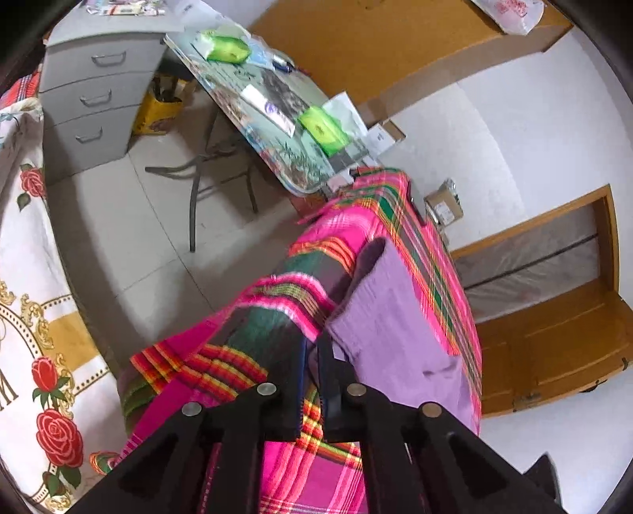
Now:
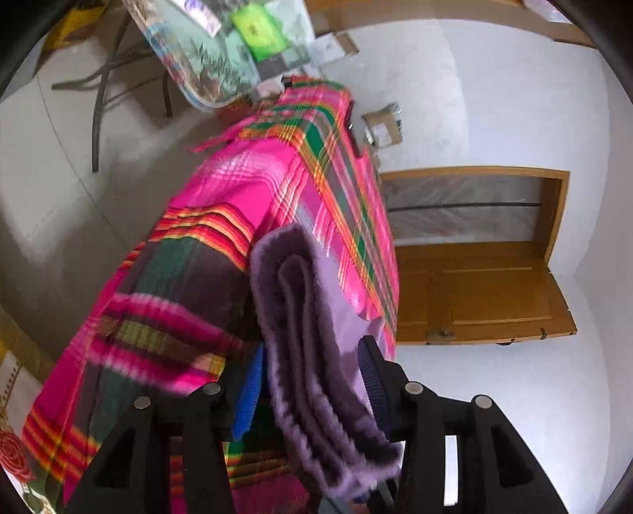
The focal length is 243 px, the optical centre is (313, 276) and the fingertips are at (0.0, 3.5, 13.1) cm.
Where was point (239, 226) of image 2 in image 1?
[347, 250]
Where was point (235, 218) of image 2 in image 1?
[343, 245]
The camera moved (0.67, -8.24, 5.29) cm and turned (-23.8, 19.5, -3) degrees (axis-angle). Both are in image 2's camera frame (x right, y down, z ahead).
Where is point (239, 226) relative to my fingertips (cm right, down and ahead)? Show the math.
Match in image 1: (347, 250)
Lens distortion: small
Without the rotation = (347, 250) rotated by (23.8, -19.5, 3) degrees = (266, 134)
Shift in y = 134 - 226 = -92 px
Pixels from centre = 134 - 276 = -142 px
Depth = (focal length · move down - pixels from centre · move ahead) / shift = (243 · (-8.24) - (-142) · 5.29) / (-92) = (-2002.32 - (-751.18)) / (-92) = -1251.14 / (-92) = 13.6 cm
Right of the camera ≈ -4.3 cm
Down from the camera ≈ -3.0 cm
Offset = (right, down, depth) - fingertips = (-4.3, -3.0, 13.6) - (0.0, 3.5, 13.1) = (-4.3, -6.5, 0.5) cm
Between the fingers? no
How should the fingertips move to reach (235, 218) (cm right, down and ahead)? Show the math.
Match in image 1: (343, 245)
Lens distortion: small
Without the rotation = (343, 245) rotated by (23.8, -19.5, 3) degrees = (261, 127)
Shift in y = 127 - 218 = -91 px
Pixels from centre = 127 - 276 = -149 px
Depth = (focal length · move down - pixels from centre · move ahead) / shift = (243 · (-8.24) - (-149) · 5.29) / (-91) = (-2002.32 - (-788.21)) / (-91) = -1214.11 / (-91) = 13.3 cm
Right of the camera ≈ -4.6 cm
Down from the camera ≈ -3.4 cm
Offset = (right, down, depth) - fingertips = (-4.6, -3.4, 13.3) - (0.0, 3.5, 13.1) = (-4.6, -6.9, 0.2) cm
Between the fingers? no
